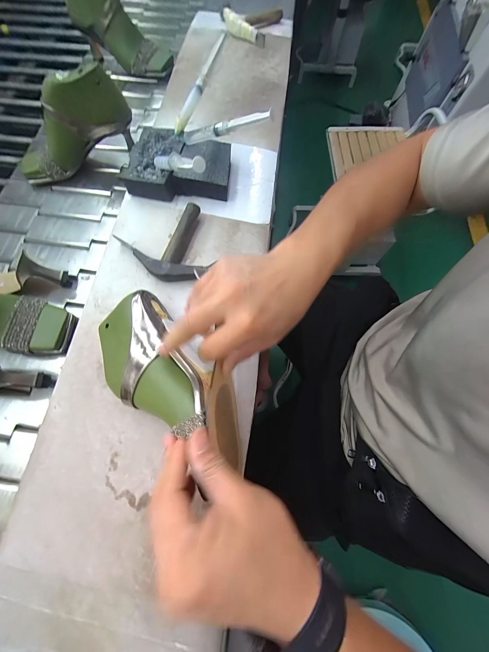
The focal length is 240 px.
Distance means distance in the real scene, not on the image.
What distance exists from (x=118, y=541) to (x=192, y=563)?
0.176m

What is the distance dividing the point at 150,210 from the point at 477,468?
516 mm

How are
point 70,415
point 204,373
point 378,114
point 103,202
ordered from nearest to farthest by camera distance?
1. point 204,373
2. point 70,415
3. point 103,202
4. point 378,114

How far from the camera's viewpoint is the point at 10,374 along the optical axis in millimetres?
322

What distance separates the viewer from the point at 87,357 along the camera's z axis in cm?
31.4

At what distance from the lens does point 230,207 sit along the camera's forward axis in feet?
1.324

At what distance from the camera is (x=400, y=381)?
11.38 inches

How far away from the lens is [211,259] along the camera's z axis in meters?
0.365

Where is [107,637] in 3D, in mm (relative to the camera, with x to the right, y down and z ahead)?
(-129, 294, 225)

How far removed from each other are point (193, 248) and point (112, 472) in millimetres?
314

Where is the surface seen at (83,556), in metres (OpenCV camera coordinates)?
(-0.165, 0.236, 0.244)

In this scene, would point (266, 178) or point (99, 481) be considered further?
point (266, 178)

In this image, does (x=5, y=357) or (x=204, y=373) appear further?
(x=5, y=357)

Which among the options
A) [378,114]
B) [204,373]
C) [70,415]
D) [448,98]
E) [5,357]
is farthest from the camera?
[378,114]

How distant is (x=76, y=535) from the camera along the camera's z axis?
25.0 centimetres

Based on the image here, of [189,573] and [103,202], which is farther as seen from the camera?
[103,202]

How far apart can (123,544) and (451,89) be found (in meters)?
1.696

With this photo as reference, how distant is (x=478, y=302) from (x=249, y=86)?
59.1cm

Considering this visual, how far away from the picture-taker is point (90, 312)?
0.337 metres

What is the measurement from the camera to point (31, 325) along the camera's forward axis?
0.352 meters

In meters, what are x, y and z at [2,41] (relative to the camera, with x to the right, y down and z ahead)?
(-0.743, -0.873, 0.730)

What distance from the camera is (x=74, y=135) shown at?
17.10 inches
